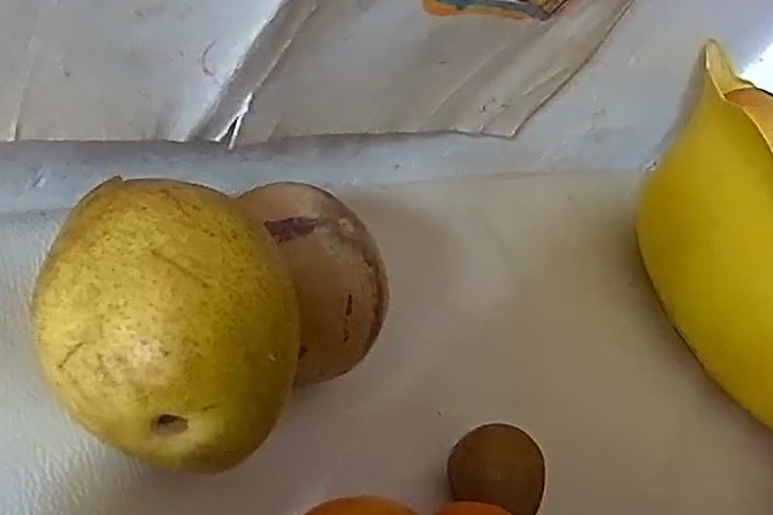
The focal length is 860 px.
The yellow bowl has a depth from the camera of 330mm.
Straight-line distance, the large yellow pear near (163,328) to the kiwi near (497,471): 106mm.
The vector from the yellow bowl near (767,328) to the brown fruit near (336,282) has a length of 226mm.
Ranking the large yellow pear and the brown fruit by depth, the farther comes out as the brown fruit.
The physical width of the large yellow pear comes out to 53mm.
